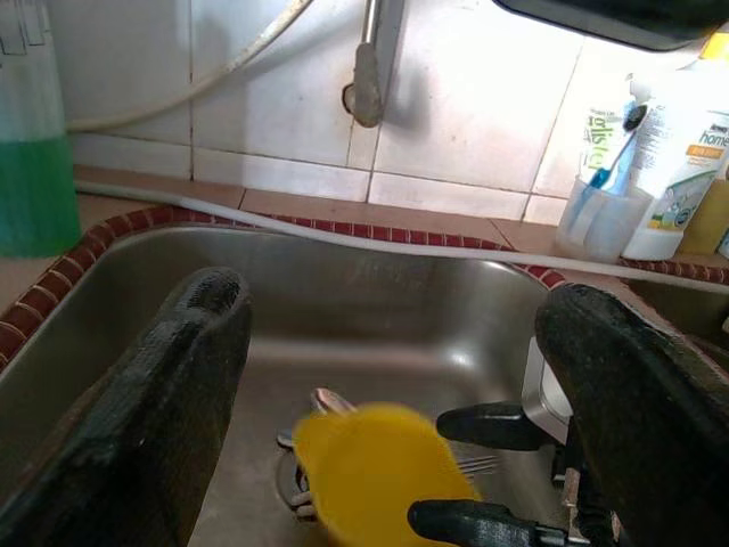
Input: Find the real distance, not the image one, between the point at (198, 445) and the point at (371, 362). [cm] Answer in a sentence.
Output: The real-world distance between the point at (198, 445) and the point at (371, 362) is approximately 43.8 cm.
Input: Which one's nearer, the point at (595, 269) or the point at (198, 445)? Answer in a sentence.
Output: Between the point at (595, 269) and the point at (198, 445), the one closer to the camera is the point at (198, 445).
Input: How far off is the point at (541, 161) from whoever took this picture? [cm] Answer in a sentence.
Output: Relative to the camera, the point at (541, 161) sits at a depth of 52.2 cm.
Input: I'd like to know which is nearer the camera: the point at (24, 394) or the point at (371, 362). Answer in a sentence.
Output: In the depth comparison of the point at (24, 394) and the point at (371, 362), the closer one is the point at (24, 394).
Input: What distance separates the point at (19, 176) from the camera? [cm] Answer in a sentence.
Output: The point at (19, 176) sits 28.6 cm from the camera.
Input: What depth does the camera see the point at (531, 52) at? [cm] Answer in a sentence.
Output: The z-distance from the camera to the point at (531, 52) is 46.3 cm.
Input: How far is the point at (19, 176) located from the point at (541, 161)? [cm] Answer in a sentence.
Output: Measured in 3D, the distance from the point at (19, 176) to the point at (541, 161) is 48.4 cm.
